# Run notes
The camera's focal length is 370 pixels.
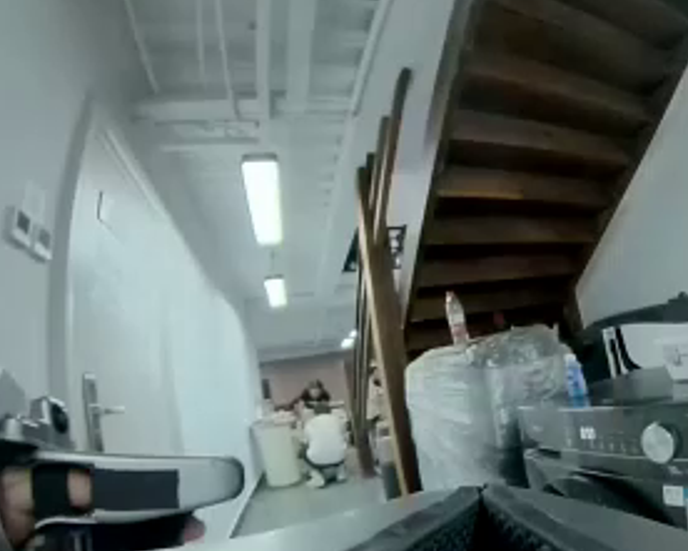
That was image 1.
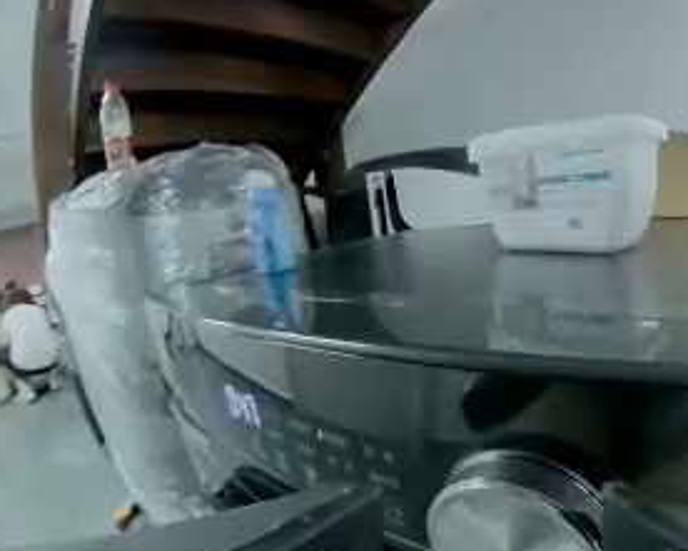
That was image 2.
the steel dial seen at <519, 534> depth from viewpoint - 0.08 m
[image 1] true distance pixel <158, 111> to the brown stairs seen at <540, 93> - 1.80 m
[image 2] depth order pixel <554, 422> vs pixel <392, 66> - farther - pixel <392, 66>
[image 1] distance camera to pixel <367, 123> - 2.01 m
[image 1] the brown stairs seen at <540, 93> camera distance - 1.40 m
